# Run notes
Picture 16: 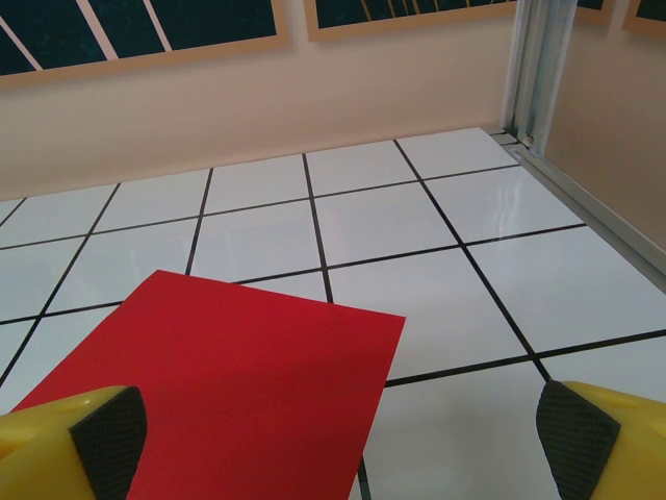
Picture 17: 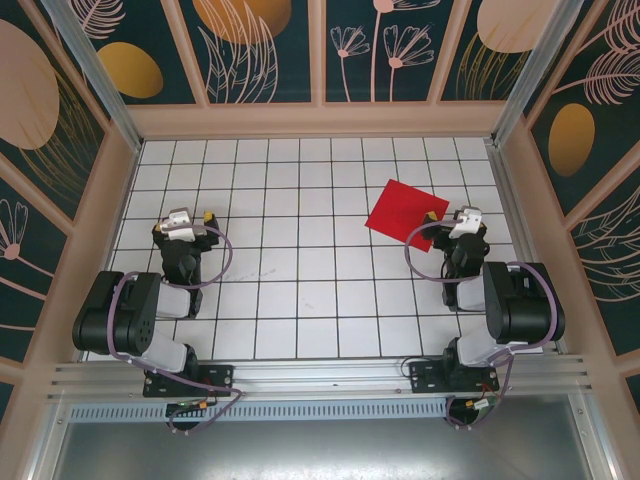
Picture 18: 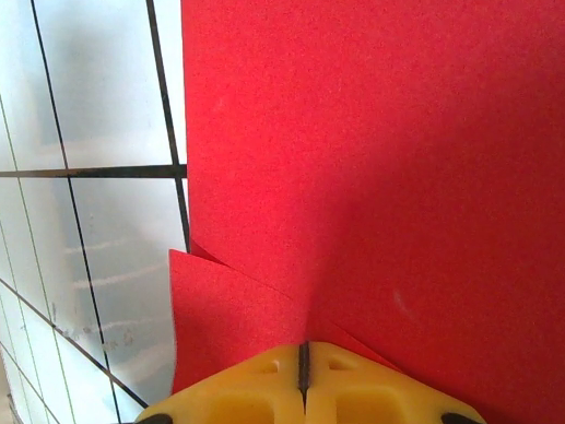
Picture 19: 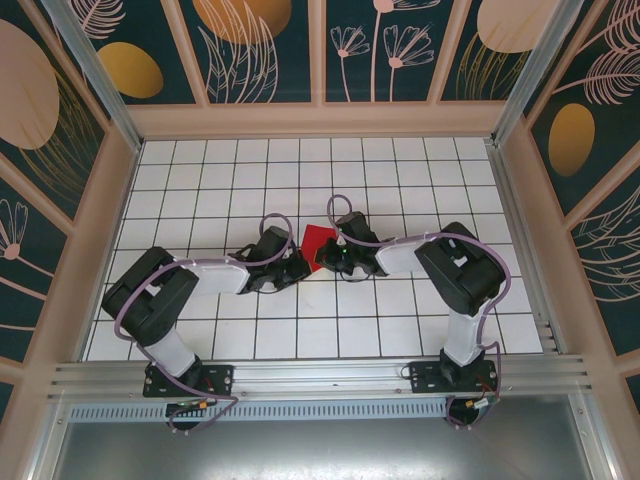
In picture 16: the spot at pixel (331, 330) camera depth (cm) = 25
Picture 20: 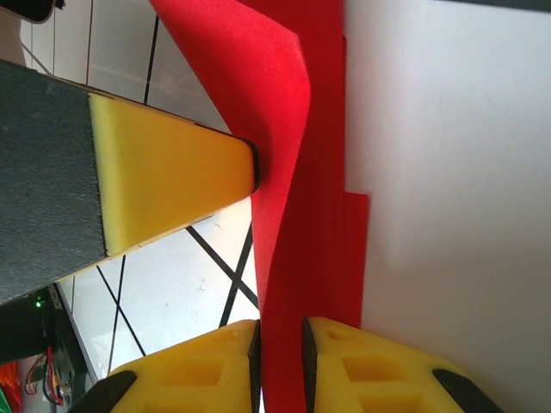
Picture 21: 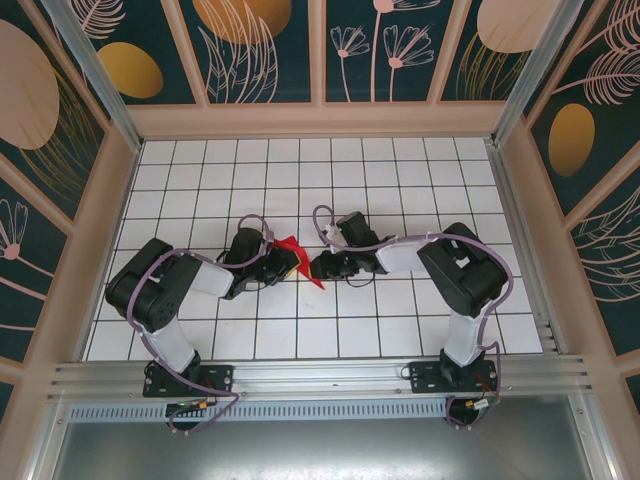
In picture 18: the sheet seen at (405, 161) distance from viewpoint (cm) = 7
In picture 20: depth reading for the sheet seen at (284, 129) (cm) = 9
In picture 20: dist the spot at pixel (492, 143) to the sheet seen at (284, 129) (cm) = 5
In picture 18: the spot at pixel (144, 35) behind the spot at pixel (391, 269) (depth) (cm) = 5
